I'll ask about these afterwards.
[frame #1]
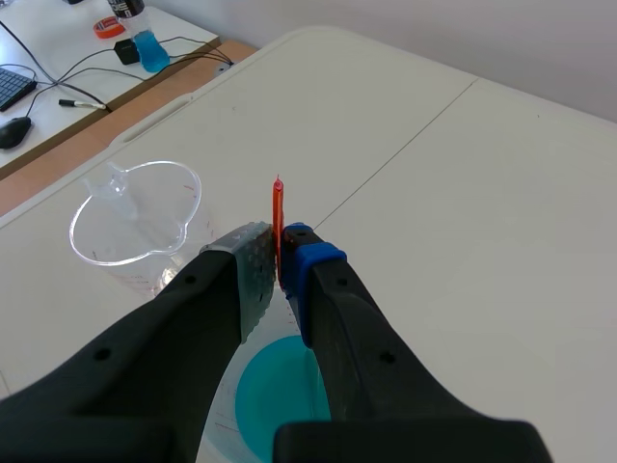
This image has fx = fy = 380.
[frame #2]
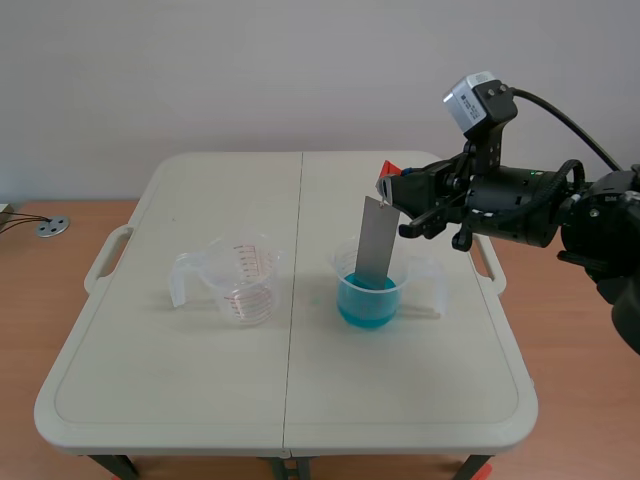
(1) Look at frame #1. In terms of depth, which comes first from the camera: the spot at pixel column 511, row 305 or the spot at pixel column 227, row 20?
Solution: the spot at pixel column 511, row 305
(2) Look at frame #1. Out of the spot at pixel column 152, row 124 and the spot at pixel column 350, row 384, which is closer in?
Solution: the spot at pixel column 350, row 384
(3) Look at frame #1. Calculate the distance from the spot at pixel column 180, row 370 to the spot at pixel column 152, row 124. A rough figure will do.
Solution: 461 millimeters
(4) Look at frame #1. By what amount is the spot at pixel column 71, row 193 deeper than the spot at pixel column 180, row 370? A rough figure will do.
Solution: 326 millimeters
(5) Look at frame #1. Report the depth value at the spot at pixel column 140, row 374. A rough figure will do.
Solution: 65 millimeters
